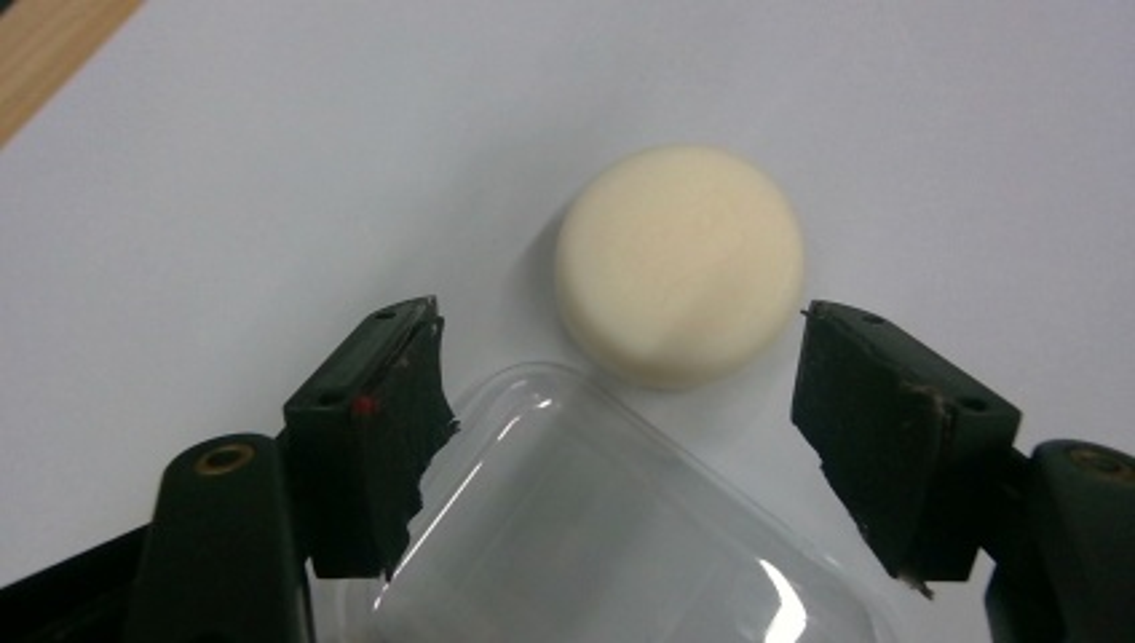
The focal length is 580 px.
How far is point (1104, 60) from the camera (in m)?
0.191
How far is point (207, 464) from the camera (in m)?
0.066
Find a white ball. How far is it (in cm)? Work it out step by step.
Pixel: (678, 250)
Edges: (558, 266), (801, 266)
Apparent size = 801 - 558 = 243 px
Physical size ≈ 6.2 cm
Depth = focal length · physical size / apparent size = 580 · 6.2 / 243 = 14.8 cm
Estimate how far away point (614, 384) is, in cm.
17.9
